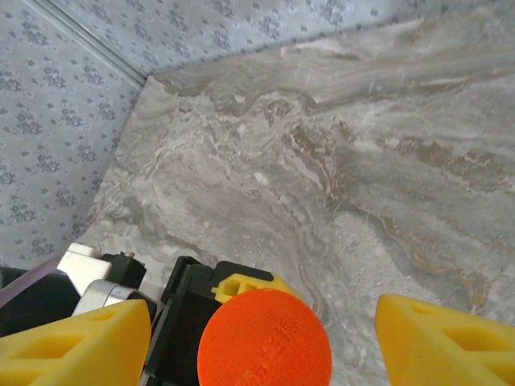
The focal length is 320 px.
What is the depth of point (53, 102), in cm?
68.0
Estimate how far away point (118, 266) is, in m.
0.17
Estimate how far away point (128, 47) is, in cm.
73.2
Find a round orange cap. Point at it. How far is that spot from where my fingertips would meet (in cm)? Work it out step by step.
Where the fingertips would meet: at (262, 312), depth ~ 9.3 cm
Round orange cap: at (263, 339), depth ~ 11.5 cm
Forward = object depth - fingertip depth = 11.5 - 9.3 = 2.2 cm
Right of the fingertips ~ 0.1 cm
Down from the fingertips ~ 1.8 cm
Straight-line distance = sqrt(forward**2 + right**2 + down**2) = sqrt(2.2**2 + 0.1**2 + 1.8**2) = 2.8 cm
